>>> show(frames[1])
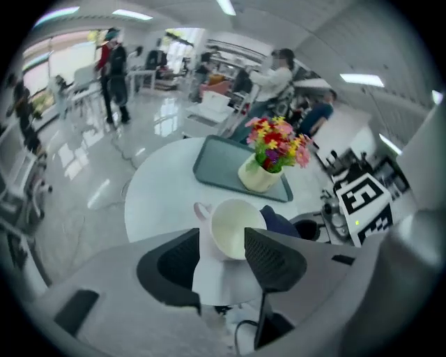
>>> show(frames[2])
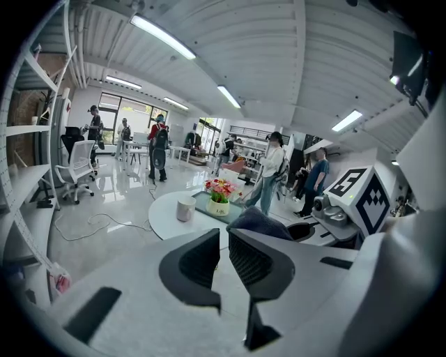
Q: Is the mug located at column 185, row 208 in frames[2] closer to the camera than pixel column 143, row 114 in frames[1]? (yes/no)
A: Yes
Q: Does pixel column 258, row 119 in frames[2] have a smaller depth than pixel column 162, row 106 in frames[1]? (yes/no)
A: No
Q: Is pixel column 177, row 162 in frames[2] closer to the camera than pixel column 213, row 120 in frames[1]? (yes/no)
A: No
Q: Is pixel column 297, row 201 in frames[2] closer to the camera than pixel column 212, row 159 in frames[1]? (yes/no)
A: No
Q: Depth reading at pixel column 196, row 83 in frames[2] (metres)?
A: 2.319
